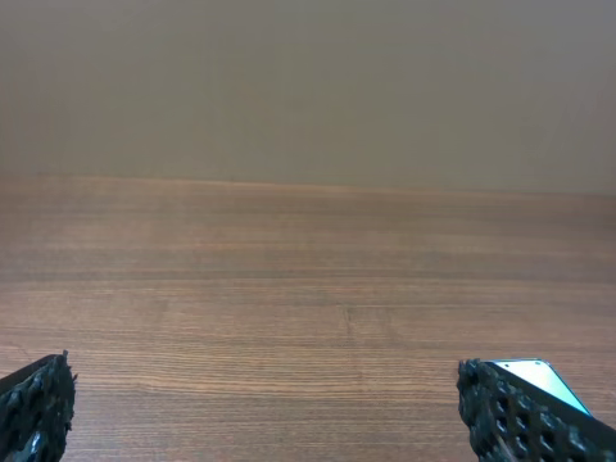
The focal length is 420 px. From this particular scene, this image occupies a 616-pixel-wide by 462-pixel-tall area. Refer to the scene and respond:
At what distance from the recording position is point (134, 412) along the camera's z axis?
0.273 metres

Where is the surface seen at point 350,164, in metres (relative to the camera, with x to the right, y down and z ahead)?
(0.063, -0.098, 0.627)

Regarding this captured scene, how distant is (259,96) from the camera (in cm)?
56.5

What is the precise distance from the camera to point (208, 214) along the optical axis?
0.528 meters

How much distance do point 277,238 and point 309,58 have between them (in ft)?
0.801

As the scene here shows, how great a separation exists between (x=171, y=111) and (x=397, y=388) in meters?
0.456

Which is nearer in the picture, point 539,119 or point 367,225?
point 367,225

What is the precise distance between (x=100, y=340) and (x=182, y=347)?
0.068 metres

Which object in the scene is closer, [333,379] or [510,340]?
[333,379]

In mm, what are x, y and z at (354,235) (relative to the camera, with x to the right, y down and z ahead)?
(56, 5, 511)

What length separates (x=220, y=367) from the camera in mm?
315

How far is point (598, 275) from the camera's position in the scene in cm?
48.0

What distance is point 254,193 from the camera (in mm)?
597

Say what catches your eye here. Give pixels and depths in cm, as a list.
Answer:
- plain wall [276, 77]: 55.5 cm

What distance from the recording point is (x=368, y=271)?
447 mm

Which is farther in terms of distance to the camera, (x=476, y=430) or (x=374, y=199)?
(x=374, y=199)

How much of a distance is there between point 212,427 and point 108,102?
46.8cm

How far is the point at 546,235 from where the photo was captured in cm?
55.2
